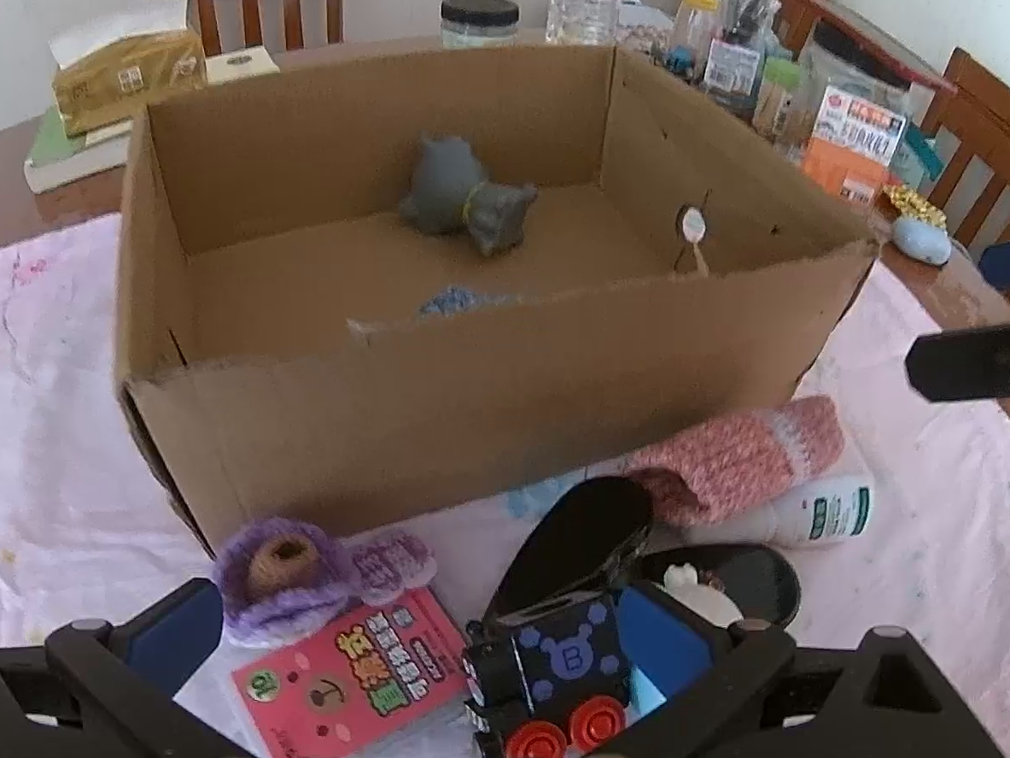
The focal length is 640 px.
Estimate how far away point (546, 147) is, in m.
0.371
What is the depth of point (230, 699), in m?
0.203
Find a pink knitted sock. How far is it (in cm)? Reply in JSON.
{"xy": [738, 460], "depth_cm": 20.2}
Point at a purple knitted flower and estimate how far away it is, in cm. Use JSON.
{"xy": [259, 622], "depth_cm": 17.9}
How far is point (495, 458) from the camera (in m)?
0.231
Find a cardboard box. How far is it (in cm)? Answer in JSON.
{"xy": [283, 372], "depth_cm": 16.0}
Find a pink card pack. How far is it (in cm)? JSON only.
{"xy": [373, 672], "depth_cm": 20.3}
